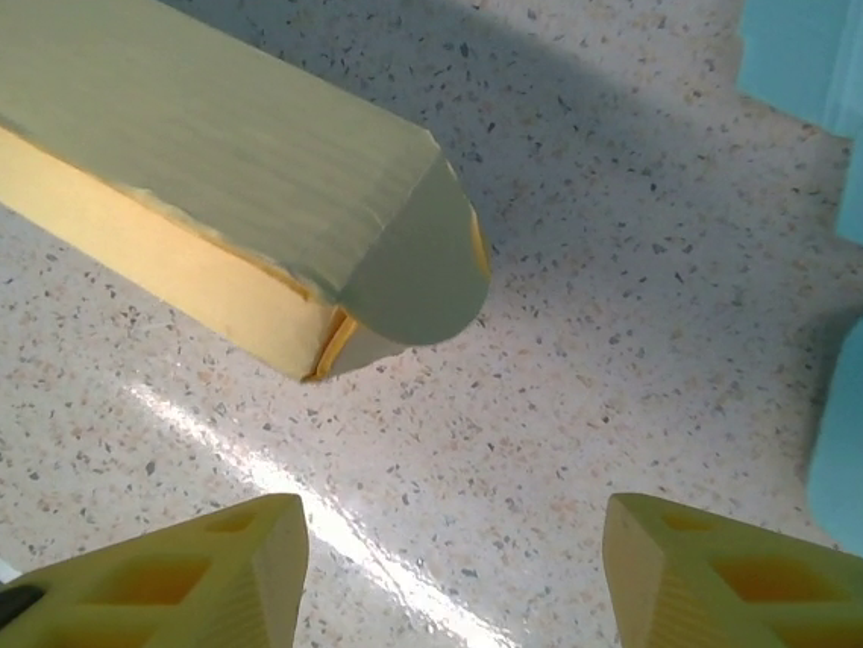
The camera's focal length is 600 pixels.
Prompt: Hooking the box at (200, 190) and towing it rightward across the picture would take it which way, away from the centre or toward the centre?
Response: toward the centre

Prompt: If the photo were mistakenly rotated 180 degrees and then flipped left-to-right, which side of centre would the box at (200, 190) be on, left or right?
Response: left

